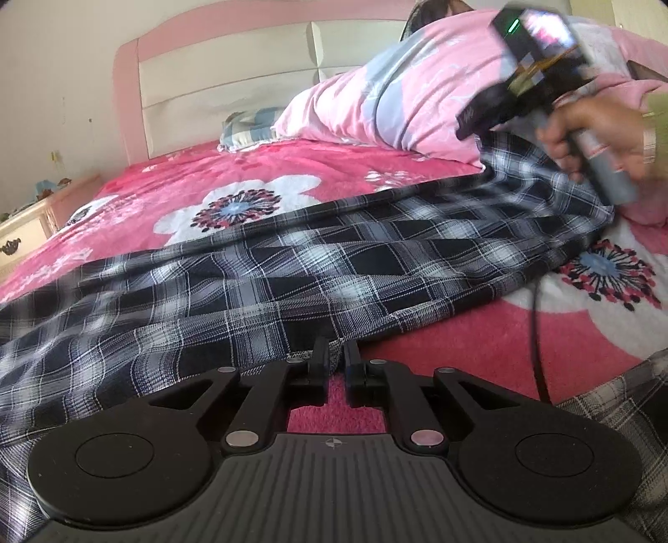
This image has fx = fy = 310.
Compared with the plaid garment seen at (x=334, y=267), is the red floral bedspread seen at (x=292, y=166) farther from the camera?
Yes.
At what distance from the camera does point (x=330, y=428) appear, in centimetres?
Approximately 11.9 cm.
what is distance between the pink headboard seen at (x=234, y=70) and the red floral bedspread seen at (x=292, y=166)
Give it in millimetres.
Approximately 639 mm.
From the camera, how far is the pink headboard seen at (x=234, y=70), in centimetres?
Approximately 82.9 cm.
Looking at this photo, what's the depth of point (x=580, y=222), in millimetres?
Approximately 238 mm.
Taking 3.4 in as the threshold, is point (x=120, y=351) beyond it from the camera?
Yes.
